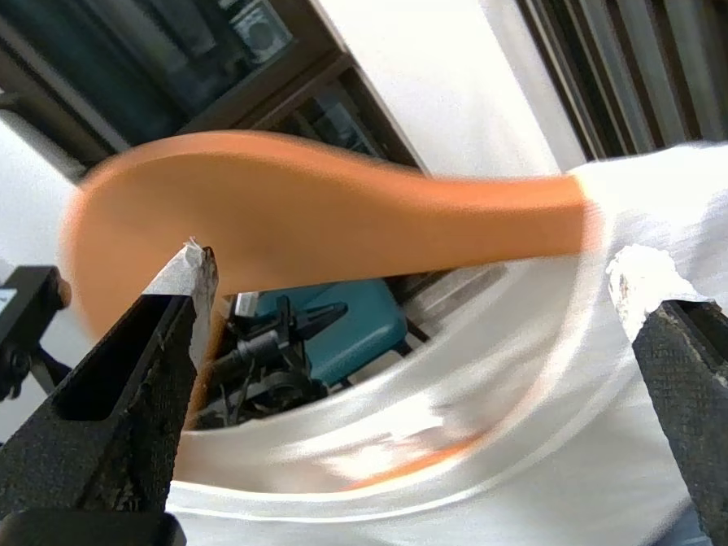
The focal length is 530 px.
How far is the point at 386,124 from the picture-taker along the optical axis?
1.875m

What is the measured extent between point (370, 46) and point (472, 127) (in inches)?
16.74

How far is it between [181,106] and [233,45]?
0.855ft

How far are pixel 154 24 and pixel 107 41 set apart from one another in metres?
0.154

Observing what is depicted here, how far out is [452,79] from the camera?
167.3 centimetres

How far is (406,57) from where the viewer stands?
1655mm

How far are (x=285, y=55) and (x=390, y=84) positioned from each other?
0.358 meters

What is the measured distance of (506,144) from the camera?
5.827ft

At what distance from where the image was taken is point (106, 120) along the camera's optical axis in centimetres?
169.4

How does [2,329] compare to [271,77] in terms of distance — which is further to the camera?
[271,77]

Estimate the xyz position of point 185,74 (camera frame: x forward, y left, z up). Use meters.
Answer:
(1.728, 0.579, 0.647)

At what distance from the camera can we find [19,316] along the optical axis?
29.5cm

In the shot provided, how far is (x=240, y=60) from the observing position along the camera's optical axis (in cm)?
174.3

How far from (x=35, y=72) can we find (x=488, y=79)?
4.503 ft

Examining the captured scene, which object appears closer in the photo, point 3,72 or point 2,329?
point 2,329

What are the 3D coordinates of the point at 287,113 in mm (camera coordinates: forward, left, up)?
(1804, 258, 543)

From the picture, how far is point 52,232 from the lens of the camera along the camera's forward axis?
1.591 m

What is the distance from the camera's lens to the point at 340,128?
6.170 feet

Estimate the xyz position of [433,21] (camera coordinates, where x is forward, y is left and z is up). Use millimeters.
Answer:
(1565, -208, 749)
